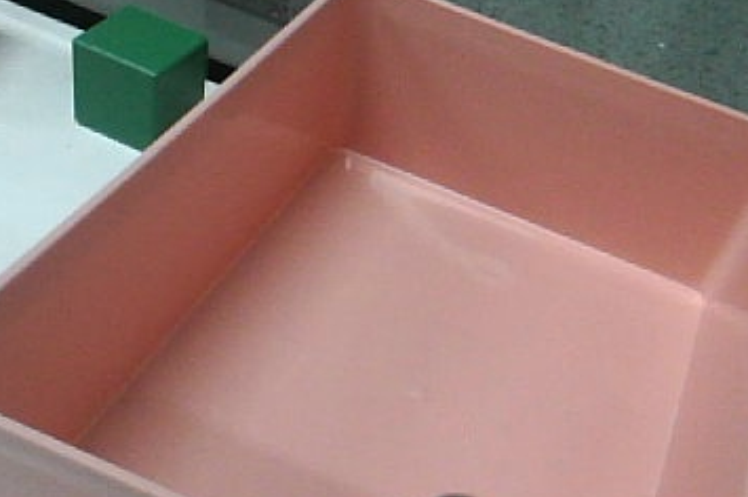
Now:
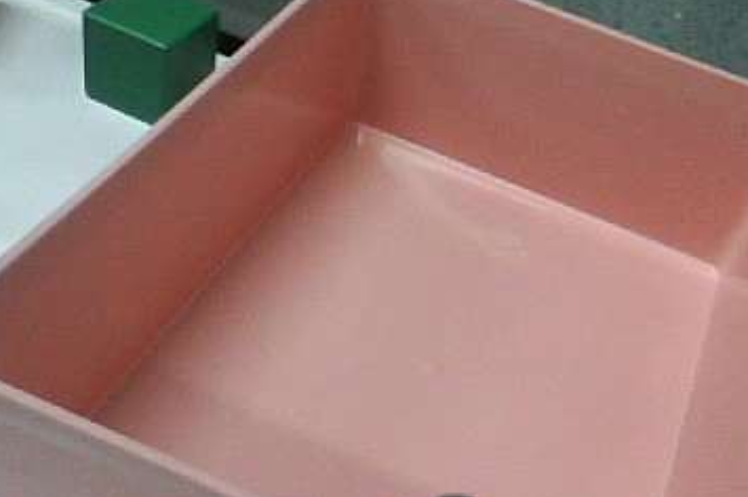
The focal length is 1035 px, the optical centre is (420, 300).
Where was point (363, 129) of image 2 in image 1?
[351, 155]
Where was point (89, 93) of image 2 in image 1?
[79, 120]
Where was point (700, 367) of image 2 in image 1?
[685, 392]
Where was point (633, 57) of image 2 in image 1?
[617, 86]
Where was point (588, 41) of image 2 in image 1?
[573, 70]
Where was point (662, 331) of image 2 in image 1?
[647, 356]
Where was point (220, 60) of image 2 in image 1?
[209, 87]
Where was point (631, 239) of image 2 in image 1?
[616, 264]
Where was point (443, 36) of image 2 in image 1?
[430, 65]
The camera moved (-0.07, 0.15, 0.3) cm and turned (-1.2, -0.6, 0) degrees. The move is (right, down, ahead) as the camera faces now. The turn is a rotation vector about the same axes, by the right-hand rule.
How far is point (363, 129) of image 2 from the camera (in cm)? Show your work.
Match in image 1: (351, 155)
Lens distortion: small
Without the rotation = (351, 155) rotated by (1.2, 0.6, 0) degrees = (362, 133)
Shift in y = 133 - 129 = 4 px, too small to triangulate
Estimated depth ~ 56.6 cm
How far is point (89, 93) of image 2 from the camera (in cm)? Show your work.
Match in image 1: (79, 120)
Lens distortion: small
Without the rotation = (79, 120) rotated by (1.2, 0.6, 0) degrees = (90, 98)
Shift in y = 98 - 93 = 5 px, too small to triangulate
Estimated depth ~ 54.0 cm
